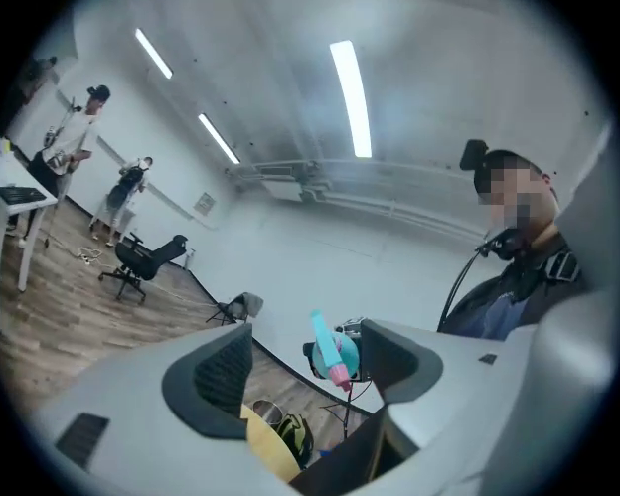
* **depth of the point at (341, 278):** 2.6m
* **the point at (368, 294) z distance from camera:** 2.3m
* **the point at (438, 265) to the point at (368, 294) dist:** 1.3m
* **range to the point at (438, 265):** 2.1m
* **range to the point at (307, 117):** 2.1m
